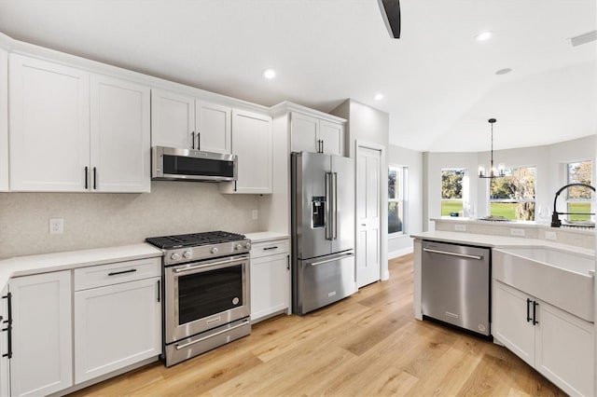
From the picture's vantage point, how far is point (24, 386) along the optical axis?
181cm

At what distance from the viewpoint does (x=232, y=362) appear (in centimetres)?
241

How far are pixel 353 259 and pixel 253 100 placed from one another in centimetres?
247

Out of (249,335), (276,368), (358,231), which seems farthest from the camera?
(358,231)

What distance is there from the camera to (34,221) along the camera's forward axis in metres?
2.29

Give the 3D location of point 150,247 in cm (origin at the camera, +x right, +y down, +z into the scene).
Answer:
(-129, 43, 254)

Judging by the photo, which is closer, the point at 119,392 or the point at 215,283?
the point at 119,392

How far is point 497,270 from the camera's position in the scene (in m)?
2.51

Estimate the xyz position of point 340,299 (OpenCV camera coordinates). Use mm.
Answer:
(552, 1316, 3768)

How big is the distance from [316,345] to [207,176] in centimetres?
190

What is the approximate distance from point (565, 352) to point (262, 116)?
130 inches

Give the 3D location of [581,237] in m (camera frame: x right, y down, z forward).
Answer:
(2.34, 0.32, 2.39)

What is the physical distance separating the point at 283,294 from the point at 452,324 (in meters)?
1.77

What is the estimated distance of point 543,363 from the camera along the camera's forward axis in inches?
80.0

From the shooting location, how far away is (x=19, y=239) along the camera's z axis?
2229 mm

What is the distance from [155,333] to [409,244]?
5.62 meters

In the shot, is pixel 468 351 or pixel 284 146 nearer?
pixel 468 351

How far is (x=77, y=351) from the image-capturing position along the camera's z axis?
2.00 m

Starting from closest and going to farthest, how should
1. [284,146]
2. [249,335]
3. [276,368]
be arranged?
[276,368] < [249,335] < [284,146]

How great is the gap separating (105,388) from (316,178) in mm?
2631

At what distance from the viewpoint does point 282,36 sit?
8.82 ft

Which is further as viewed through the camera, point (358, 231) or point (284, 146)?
point (358, 231)

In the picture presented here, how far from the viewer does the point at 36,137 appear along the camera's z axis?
81.5 inches
